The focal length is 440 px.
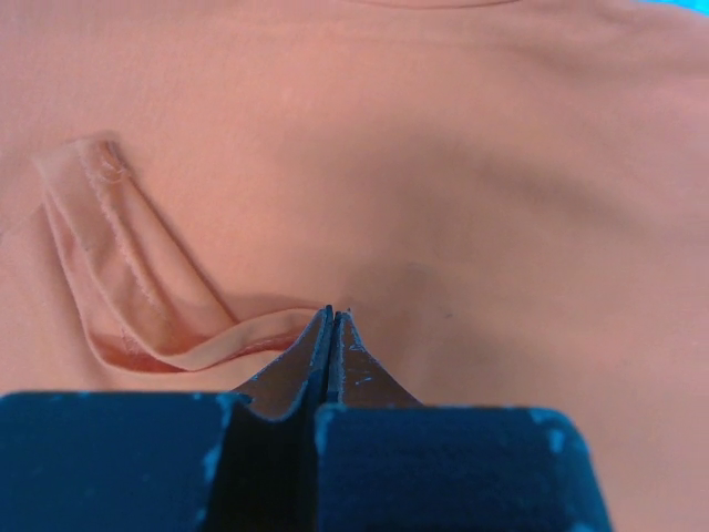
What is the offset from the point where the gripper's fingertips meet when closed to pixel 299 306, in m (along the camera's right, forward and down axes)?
(-0.014, 0.016, -0.003)

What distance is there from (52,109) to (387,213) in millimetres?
120

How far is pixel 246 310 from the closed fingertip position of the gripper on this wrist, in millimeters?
37

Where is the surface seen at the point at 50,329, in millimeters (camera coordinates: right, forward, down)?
(-109, 155, 22)

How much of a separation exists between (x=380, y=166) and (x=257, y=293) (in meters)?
0.07

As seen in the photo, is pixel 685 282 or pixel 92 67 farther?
pixel 685 282

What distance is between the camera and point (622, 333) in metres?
0.18

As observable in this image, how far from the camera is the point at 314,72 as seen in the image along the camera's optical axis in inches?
5.86

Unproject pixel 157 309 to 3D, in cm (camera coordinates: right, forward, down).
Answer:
(-6.9, 15.2, 1.4)

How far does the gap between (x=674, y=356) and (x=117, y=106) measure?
241 millimetres

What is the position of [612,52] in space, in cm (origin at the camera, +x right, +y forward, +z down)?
(9.5, 15.7, -7.9)

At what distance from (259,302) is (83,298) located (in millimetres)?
61

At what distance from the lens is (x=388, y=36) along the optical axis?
14.9 centimetres

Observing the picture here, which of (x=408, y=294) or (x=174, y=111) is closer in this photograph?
(x=174, y=111)

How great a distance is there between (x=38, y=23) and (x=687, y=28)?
22.5 cm

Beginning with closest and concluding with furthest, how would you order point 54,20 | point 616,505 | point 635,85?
point 54,20 → point 635,85 → point 616,505

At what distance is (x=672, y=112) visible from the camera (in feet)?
0.54

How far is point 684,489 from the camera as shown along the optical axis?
0.20 metres

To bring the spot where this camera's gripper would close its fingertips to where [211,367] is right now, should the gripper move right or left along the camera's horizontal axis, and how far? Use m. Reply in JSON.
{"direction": "left", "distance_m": 0.046}

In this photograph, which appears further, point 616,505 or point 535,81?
point 616,505

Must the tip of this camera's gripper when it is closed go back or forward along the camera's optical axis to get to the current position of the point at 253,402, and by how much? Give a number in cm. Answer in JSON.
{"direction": "back", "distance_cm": 7.6}

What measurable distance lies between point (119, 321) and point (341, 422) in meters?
0.14

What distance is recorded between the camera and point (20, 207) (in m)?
0.15

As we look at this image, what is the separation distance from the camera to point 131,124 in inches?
5.80

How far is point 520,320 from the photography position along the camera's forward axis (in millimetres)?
175

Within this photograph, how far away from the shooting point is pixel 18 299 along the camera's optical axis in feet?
0.50

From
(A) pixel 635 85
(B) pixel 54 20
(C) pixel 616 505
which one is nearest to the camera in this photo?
(B) pixel 54 20
